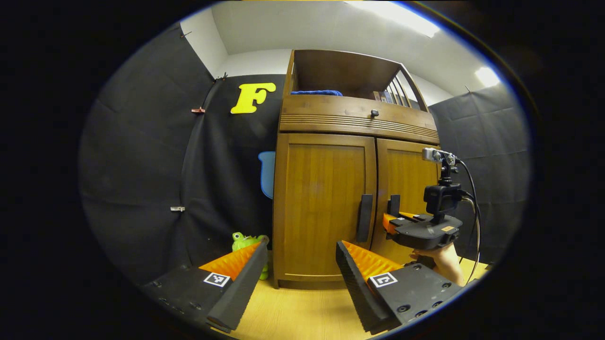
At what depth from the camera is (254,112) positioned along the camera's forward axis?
911 millimetres

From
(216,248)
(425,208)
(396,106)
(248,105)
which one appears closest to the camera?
(425,208)

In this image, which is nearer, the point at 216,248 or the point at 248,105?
the point at 216,248

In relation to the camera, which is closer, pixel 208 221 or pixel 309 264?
pixel 309 264

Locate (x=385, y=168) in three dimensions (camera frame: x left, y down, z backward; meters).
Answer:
(-0.247, -0.011, -0.390)

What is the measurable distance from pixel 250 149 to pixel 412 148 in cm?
83.5

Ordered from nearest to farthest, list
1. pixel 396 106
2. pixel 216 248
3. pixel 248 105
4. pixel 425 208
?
pixel 425 208 < pixel 396 106 < pixel 216 248 < pixel 248 105

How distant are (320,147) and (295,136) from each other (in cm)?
8.2

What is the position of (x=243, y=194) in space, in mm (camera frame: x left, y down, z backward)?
(339, 153, -849)

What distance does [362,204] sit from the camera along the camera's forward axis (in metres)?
0.36

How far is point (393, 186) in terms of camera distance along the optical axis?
0.38 meters

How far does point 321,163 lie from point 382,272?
357 millimetres

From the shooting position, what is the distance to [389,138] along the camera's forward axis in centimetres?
40.7

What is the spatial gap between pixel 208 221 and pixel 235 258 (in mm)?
898

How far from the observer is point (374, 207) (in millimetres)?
385

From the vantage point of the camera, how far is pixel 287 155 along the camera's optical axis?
0.41 m

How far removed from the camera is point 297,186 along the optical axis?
1.328ft

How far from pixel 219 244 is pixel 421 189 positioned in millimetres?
1109

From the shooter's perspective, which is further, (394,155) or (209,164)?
(209,164)

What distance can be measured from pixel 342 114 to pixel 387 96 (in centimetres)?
53.1

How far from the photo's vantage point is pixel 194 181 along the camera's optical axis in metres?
0.78

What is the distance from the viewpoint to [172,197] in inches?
24.46

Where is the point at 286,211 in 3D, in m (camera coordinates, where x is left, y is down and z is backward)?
(0.038, 0.120, -0.397)
